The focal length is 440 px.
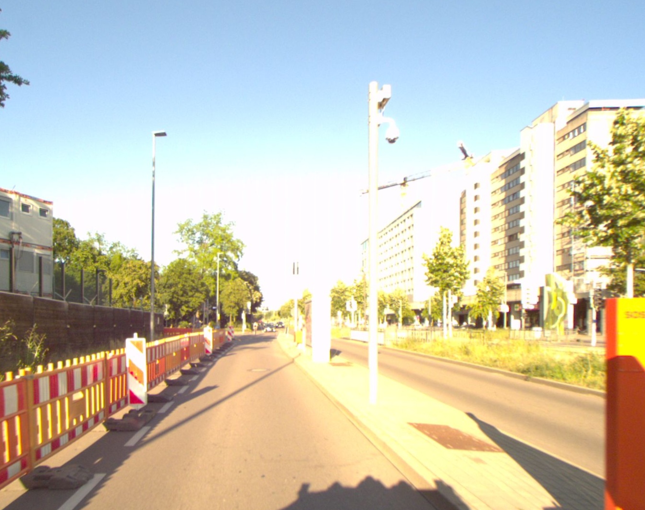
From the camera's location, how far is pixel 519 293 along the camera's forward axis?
71.4 metres

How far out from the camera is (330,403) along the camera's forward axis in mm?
7921

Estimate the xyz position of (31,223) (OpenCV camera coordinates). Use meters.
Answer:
(-16.91, -1.93, 23.40)

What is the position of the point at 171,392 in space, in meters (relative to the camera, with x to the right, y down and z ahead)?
(-3.52, 3.17, 9.35)

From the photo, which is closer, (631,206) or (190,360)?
(631,206)

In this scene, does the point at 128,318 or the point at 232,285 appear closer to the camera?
the point at 128,318

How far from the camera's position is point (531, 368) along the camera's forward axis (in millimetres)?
11879

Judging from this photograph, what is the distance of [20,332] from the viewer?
10514mm

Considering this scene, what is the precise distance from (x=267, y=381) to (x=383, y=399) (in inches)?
155

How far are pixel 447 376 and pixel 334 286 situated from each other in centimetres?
3845

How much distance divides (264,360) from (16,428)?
46.3 feet

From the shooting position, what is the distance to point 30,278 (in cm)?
2283

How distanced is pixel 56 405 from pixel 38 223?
79.6ft

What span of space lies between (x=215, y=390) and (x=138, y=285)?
117ft

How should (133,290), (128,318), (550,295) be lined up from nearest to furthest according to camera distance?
(128,318), (133,290), (550,295)

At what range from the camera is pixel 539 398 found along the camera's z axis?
31.1 ft

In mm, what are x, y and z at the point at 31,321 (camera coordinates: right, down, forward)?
(-8336, 1827, 11155)

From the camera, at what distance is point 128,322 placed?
2038 centimetres

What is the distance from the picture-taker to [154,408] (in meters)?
7.47

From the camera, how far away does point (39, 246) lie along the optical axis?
23698 millimetres

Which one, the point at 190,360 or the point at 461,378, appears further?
the point at 190,360

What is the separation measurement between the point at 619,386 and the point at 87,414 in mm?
5339

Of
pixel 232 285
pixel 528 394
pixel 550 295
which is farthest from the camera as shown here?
pixel 232 285
